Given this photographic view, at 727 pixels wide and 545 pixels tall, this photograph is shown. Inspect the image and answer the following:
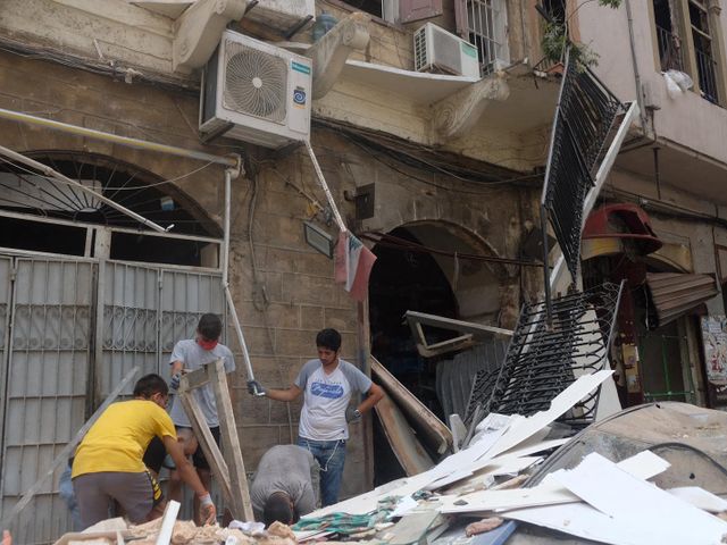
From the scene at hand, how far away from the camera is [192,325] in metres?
5.89

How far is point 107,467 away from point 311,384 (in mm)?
2048

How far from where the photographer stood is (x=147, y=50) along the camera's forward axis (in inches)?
235

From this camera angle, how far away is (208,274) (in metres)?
6.03

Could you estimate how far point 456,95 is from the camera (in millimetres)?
7664

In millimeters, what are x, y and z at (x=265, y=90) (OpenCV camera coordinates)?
(-838, -1555, 6039)

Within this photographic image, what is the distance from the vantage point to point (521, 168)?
341 inches

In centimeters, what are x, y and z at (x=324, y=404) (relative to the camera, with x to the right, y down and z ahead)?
(-31, 105, 563)

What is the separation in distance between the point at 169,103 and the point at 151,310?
1784 millimetres

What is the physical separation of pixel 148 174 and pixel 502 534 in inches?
166

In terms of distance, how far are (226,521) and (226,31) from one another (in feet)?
12.8

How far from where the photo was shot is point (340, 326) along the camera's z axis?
6818 millimetres

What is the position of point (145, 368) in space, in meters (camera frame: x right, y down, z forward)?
(-1.71, 0.76, 5.57)

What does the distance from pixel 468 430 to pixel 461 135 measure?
3.64 meters

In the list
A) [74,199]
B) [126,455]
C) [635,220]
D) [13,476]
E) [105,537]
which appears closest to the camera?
[105,537]

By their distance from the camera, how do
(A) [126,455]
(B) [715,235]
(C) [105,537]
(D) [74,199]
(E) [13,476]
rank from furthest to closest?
(B) [715,235]
(D) [74,199]
(E) [13,476]
(A) [126,455]
(C) [105,537]

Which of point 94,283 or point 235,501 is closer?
point 235,501

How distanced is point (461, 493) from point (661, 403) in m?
2.03

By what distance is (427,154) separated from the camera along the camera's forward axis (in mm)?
7820

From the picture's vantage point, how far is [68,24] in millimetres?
5584

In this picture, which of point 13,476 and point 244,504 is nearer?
point 244,504

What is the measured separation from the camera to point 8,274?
16.5 ft

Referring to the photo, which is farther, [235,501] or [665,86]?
[665,86]
